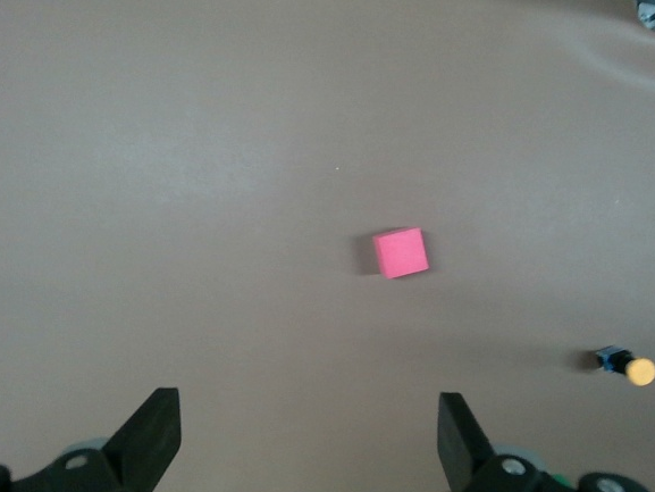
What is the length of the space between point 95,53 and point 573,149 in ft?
2.368

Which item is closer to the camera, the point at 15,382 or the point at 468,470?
the point at 468,470

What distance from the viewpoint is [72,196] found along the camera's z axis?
2.149ft

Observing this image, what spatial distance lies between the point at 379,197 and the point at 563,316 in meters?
0.344

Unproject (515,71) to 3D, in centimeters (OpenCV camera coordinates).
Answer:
(28.1, -26.1, 64.9)

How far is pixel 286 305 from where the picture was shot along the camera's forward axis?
66.9 centimetres

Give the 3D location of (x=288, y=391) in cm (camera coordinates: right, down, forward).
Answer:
(-5.9, 22.5, 67.8)

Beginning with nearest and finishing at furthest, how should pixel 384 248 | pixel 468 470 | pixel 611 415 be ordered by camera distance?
pixel 468 470
pixel 384 248
pixel 611 415

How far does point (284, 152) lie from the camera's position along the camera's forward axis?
654 mm

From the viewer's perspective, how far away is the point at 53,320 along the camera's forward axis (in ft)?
2.189

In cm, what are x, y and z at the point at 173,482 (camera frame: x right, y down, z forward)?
(-24.2, 37.1, 68.7)

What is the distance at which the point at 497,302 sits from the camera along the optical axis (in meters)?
0.672

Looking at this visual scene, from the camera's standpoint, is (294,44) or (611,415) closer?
(294,44)

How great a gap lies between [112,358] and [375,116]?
1.768 feet

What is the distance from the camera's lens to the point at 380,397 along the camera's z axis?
681 millimetres

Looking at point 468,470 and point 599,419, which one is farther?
point 599,419

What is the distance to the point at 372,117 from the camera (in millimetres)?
652

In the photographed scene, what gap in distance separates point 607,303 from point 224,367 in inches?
23.85

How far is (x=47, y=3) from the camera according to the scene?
636 mm

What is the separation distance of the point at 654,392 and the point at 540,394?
18.6cm

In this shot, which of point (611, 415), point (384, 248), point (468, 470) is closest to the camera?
point (468, 470)

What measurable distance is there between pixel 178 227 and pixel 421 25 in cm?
46.7

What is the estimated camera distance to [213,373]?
0.675 meters
